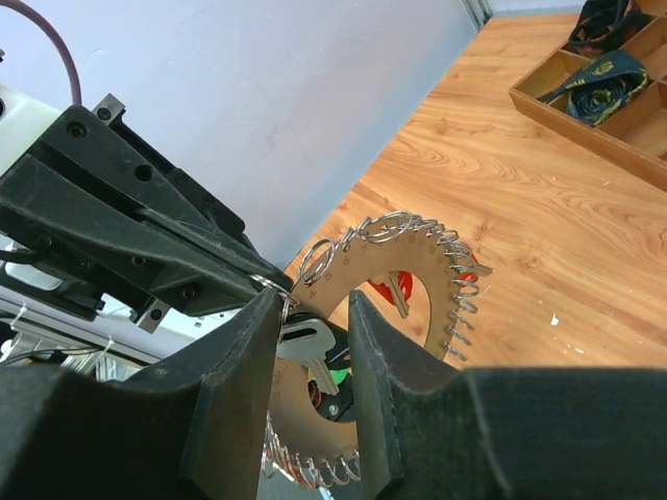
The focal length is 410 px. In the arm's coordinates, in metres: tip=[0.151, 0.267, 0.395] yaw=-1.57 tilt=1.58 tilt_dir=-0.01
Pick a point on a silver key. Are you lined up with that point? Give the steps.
Silver key: at (309, 349)
Where the gripper would land, going straight down: (568, 482)
Gap right in the picture ≈ -0.021 m
Gap up in the picture ≈ -0.004 m
Picture right, in the arm's axes = (cos(yaw), sin(yaw)) = (cos(-1.57), sin(-1.57)) = (0.001, -1.000)
Picture up, in the arm's axes = (-sin(yaw), cos(yaw)) = (1.000, 0.001)
Move = gap right × picture right + gap up × picture up = -0.021 × (0.001, -1.000) + (-0.004) × (1.000, 0.001) = (-0.004, 0.021) m
Goal = tip + move = (0.151, 0.267) + (-0.004, 0.021) = (0.147, 0.288) m
Length of the move = √((-0.004)² + 0.021²) = 0.021 m
Lined up (within 0.02 m)? 0.021 ≥ 0.02, so no
